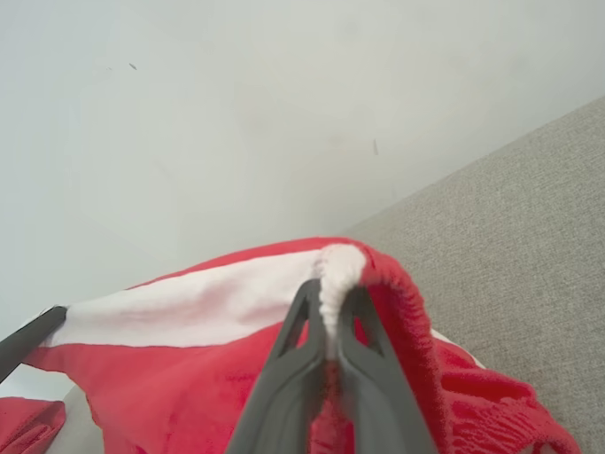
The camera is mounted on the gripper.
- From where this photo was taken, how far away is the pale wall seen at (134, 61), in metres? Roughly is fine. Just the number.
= 0.56
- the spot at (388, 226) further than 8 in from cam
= yes
